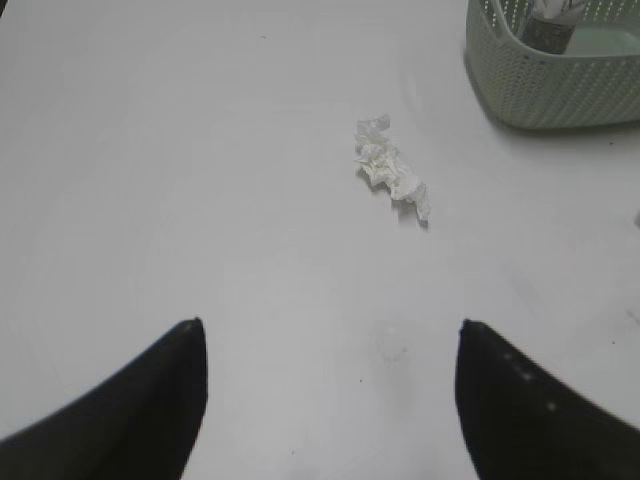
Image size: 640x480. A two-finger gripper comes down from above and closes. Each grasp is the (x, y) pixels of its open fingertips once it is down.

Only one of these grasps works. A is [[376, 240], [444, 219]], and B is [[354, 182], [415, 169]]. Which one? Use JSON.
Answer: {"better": "B", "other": "misses"}

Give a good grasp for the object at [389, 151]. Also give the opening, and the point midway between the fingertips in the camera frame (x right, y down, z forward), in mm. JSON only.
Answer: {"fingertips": [[354, 187], [420, 170]], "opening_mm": 57, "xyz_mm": [53, -39, 398]}

